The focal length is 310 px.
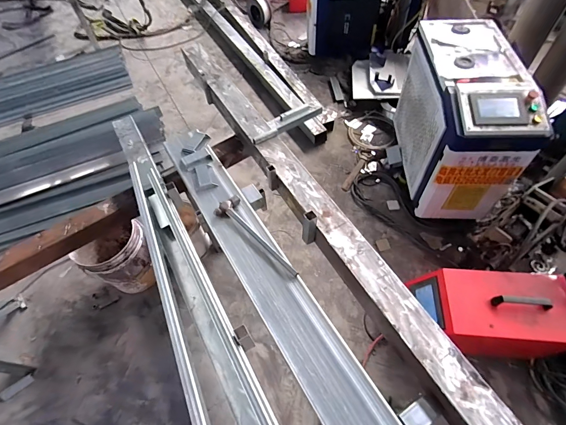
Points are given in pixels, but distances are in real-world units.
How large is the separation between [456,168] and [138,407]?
1.741 metres

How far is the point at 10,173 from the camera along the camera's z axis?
205.6 cm

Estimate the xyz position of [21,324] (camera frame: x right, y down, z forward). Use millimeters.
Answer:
(-1331, 573, 1609)

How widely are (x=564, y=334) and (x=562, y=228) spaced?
2.410 feet

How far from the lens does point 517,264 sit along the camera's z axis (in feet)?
4.650

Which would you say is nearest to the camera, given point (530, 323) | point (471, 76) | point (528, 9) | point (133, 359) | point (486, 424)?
point (486, 424)

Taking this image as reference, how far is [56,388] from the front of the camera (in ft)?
4.656

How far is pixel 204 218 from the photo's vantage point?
101.5 centimetres

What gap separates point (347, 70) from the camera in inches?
99.77

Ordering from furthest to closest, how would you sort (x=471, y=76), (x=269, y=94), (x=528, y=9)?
(x=269, y=94), (x=528, y=9), (x=471, y=76)

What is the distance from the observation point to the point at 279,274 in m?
0.884

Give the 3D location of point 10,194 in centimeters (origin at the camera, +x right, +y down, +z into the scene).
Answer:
(-175.3, -11.8, 205.0)

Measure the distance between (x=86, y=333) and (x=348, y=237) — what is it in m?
1.418

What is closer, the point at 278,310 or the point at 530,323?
the point at 278,310

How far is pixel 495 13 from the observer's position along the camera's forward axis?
6.794ft

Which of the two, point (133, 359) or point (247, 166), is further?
point (247, 166)

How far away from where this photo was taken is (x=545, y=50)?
1.865 meters

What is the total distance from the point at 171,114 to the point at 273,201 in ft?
4.083

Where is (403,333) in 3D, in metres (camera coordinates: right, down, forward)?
(0.291, 0.291, 0.733)

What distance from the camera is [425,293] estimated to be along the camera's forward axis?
1.245m

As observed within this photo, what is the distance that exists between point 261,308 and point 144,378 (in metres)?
0.974

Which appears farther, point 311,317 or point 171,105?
point 171,105

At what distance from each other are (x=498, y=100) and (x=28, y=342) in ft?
7.831
